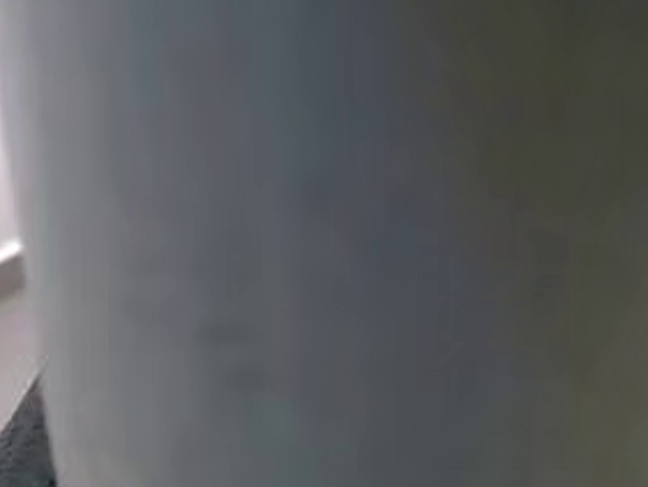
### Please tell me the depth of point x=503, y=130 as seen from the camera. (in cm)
The depth is 4.5 centimetres.

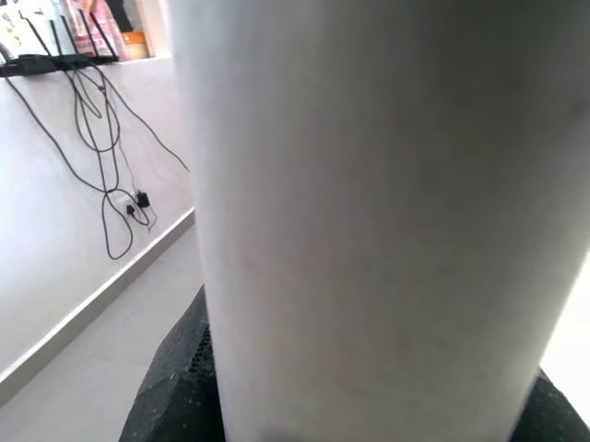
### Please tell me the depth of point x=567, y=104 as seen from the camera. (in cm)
The depth is 4.4 centimetres.

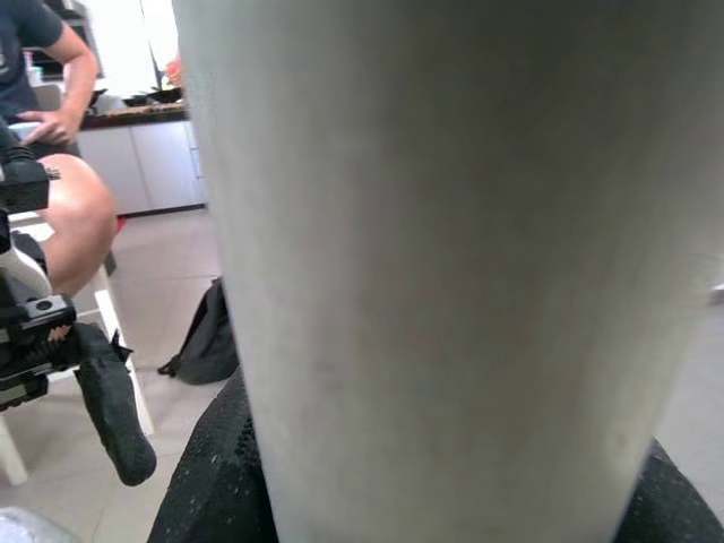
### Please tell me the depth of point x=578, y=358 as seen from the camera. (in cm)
The depth is 5.4 centimetres.

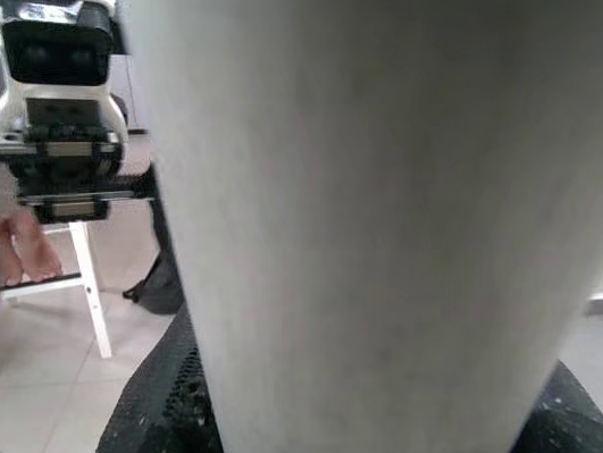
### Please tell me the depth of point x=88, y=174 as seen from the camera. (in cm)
The depth is 23.3 centimetres.

